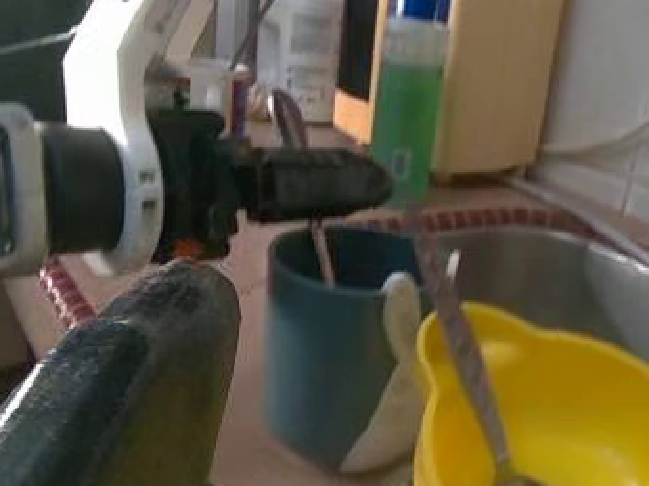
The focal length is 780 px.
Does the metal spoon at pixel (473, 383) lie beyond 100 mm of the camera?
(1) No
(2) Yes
(2)

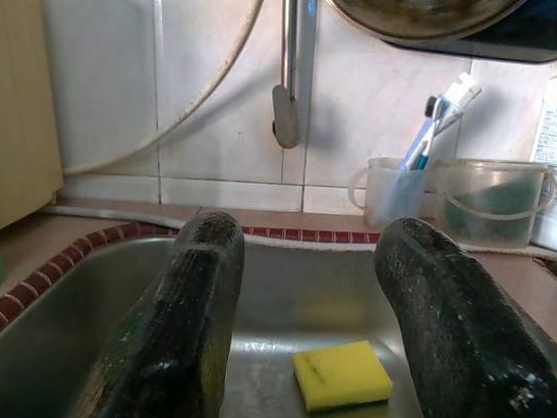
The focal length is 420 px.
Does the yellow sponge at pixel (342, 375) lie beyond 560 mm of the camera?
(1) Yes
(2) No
(2)

